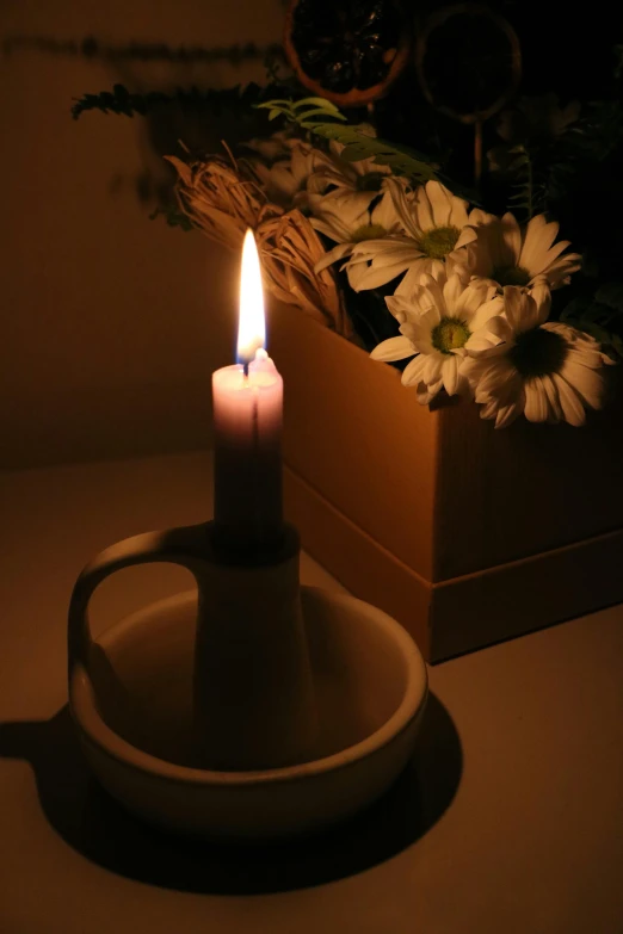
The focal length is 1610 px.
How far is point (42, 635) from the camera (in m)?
0.649
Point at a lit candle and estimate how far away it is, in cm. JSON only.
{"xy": [248, 426], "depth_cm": 51.5}
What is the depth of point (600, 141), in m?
0.609
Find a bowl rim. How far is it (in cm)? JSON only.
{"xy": [270, 774], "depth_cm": 49.8}
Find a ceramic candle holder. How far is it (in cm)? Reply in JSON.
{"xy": [241, 693], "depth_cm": 53.1}
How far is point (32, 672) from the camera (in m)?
0.624
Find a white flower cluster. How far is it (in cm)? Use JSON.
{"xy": [450, 285], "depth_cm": 57.4}
